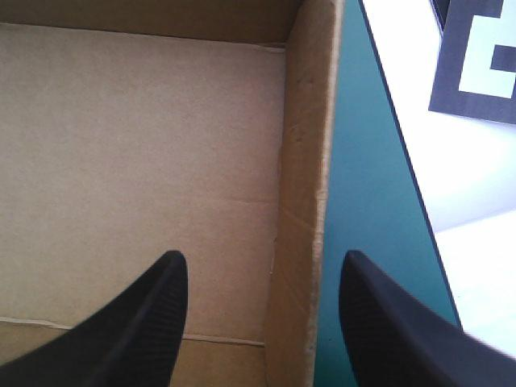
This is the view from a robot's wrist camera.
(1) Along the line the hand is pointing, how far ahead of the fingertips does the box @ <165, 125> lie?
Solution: Estimated 5.0 in.
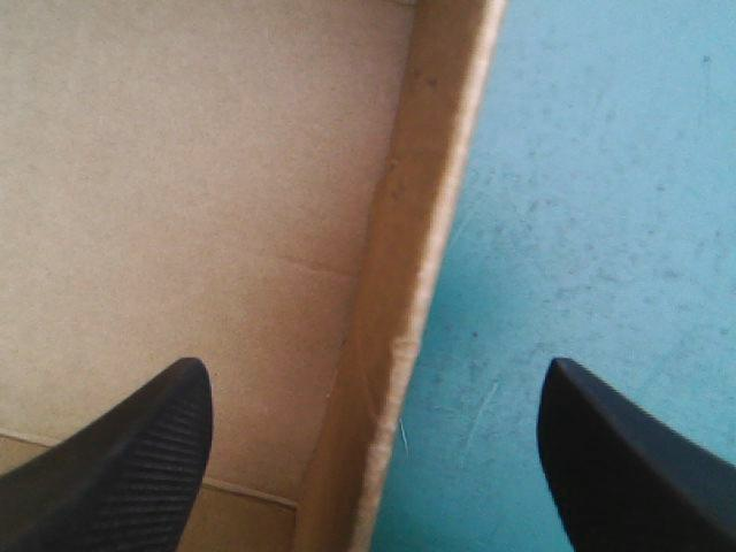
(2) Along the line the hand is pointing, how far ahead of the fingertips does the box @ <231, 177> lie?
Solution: Estimated 3.4 in.
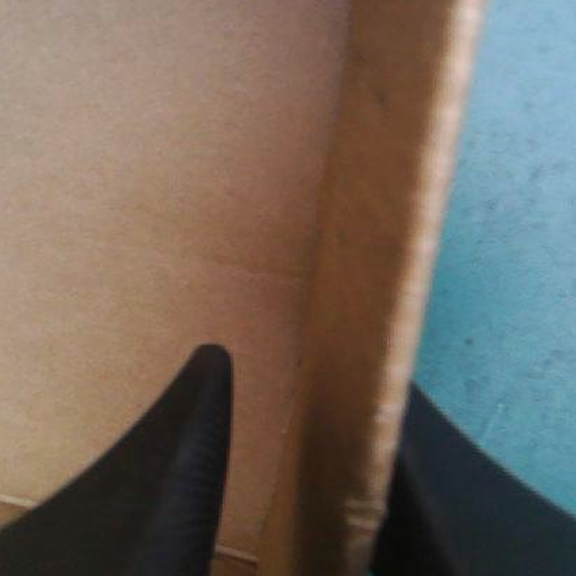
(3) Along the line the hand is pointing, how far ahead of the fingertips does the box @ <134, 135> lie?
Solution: Estimated 3.2 in.
